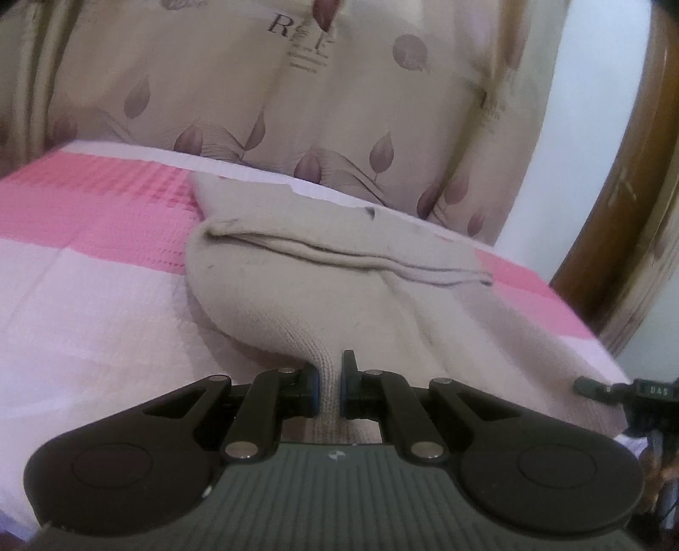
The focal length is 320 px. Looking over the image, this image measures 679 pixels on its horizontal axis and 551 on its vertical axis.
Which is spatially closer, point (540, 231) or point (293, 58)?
point (293, 58)

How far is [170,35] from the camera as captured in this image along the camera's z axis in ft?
1.257

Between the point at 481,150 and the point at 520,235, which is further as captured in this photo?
the point at 520,235

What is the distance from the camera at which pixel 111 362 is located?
16.0cm

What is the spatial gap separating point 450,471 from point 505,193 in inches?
32.59

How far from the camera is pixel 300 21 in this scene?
16.73 inches

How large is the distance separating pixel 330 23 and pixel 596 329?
5.193ft

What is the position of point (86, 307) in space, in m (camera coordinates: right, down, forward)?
(-0.184, 0.019, 0.181)

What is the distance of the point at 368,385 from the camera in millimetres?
102

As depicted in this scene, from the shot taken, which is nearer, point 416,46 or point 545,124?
point 416,46

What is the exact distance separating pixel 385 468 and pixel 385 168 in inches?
25.93

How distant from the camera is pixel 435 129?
1.974 ft

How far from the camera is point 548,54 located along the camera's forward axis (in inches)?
18.61

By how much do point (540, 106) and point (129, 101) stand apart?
908mm

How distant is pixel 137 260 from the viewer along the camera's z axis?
25.1 cm

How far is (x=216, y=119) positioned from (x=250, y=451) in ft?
1.985

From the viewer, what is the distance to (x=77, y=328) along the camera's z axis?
16.4 cm

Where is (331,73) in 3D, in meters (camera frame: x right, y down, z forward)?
(-0.006, -0.392, 0.501)

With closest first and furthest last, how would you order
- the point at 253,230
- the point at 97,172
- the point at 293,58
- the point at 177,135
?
the point at 253,230
the point at 97,172
the point at 293,58
the point at 177,135

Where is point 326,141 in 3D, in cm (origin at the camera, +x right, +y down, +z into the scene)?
(-1.6, -27.8, 58.6)

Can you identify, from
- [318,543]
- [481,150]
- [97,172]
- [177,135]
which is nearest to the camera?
[318,543]

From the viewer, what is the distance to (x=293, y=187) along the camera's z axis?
55.8cm

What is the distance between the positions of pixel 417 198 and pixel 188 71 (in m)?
0.563
